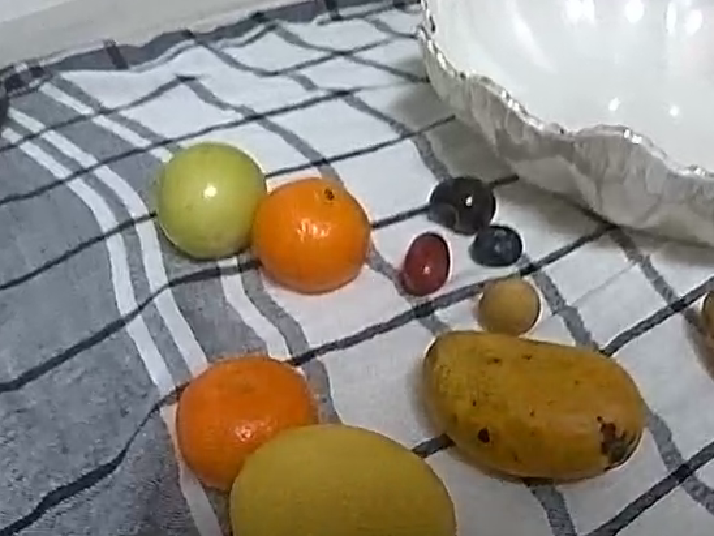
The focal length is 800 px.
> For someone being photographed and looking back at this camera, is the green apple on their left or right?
Right.
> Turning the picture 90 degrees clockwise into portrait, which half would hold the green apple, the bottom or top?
Top.
